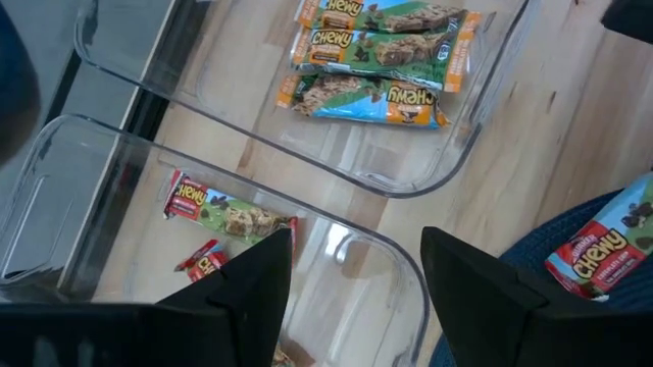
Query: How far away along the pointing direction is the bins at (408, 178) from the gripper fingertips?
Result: The bins at (408, 178) is 14.2 centimetres ahead.
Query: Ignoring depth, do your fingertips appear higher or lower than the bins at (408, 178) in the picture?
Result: The fingertips are lower in the picture.
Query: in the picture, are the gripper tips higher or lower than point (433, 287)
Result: The gripper tips are higher in the picture.
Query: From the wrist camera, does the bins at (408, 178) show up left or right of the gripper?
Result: The bins at (408, 178)? right.
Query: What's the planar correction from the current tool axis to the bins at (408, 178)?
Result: It's 5.0 centimetres to the right and 2.5 centimetres down.
